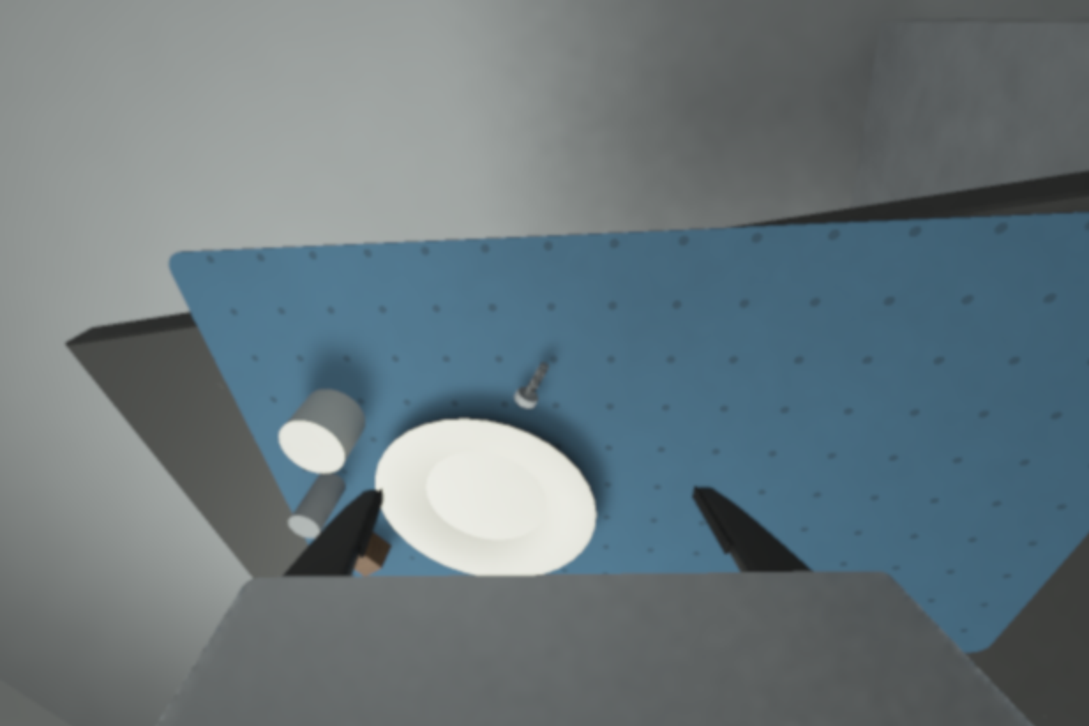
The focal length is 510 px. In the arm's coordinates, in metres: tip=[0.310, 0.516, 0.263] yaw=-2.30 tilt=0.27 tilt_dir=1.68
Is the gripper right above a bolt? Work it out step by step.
Bolt: at (528, 391)
Where the gripper would land: (577, 274)
Gap right in the image ≈ -0.023 m
Gap up in the image ≈ -0.072 m
Image right, in the arm's axes = (cos(yaw), sin(yaw)) = (cos(-2.30), sin(-2.30)) = (-0.666, -0.746)
Image up, in the arm's axes = (-sin(yaw), cos(yaw)) = (0.746, -0.666)
Move = gap right · image right + gap up · image up = -0.023 · (-0.666, -0.746) + (-0.072) · (0.746, -0.666) = (-0.038, 0.065) m
Goal = tip + move = (0.310, 0.516) + (-0.038, 0.065) = (0.272, 0.581) m
Length of the move = √((-0.038)² + 0.065²) = 0.075 m
Lined up (within 0.02 m)? 0.075 ≥ 0.02, so no
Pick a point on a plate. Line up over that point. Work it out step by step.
Plate: at (486, 499)
Where the gripper would land: (577, 274)
Gap right in the image ≈ -0.053 m
Gap up in the image ≈ -0.178 m
Image right, in the arm's axes = (cos(yaw), sin(yaw)) = (cos(-2.30), sin(-2.30)) = (-0.666, -0.746)
Image up, in the arm's axes = (-sin(yaw), cos(yaw)) = (0.746, -0.666)
Move = gap right · image right + gap up · image up = -0.053 · (-0.666, -0.746) + (-0.178) · (0.746, -0.666) = (-0.097, 0.158) m
Goal = tip + move = (0.310, 0.516) + (-0.097, 0.158) = (0.213, 0.674) m
Length of the move = √((-0.097)² + 0.158²) = 0.185 m
Lined up already (within 0.02 m)? 0.185 ≥ 0.02, so no
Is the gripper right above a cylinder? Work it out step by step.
Cylinder: at (323, 431)
Where the gripper would land: (577, 274)
Gap right in the image ≈ -0.152 m
Gap up in the image ≈ -0.101 m
Image right, in the arm's axes = (cos(yaw), sin(yaw)) = (cos(-2.30), sin(-2.30)) = (-0.666, -0.746)
Image up, in the arm's axes = (-sin(yaw), cos(yaw)) = (0.746, -0.666)
Move = gap right · image right + gap up · image up = -0.152 · (-0.666, -0.746) + (-0.101) · (0.746, -0.666) = (0.026, 0.181) m
Goal = tip + move = (0.310, 0.516) + (0.026, 0.181) = (0.336, 0.697) m
Length of the move = √(0.026² + 0.181²) = 0.183 m
Lined up (within 0.02 m)? 0.183 ≥ 0.02, so no
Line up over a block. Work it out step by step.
Block: at (373, 555)
Where the gripper would land: (577, 274)
Gap right in the image ≈ -0.149 m
Gap up in the image ≈ -0.247 m
Image right, in the arm's axes = (cos(yaw), sin(yaw)) = (cos(-2.30), sin(-2.30)) = (-0.666, -0.746)
Image up, in the arm's axes = (-sin(yaw), cos(yaw)) = (0.746, -0.666)
Move = gap right · image right + gap up · image up = -0.149 · (-0.666, -0.746) + (-0.247) · (0.746, -0.666) = (-0.085, 0.276) m
Goal = tip + move = (0.310, 0.516) + (-0.085, 0.276) = (0.225, 0.792) m
Length of the move = √((-0.085)² + 0.276²) = 0.289 m
Lined up already (within 0.02 m)? 0.289 ≥ 0.02, so no
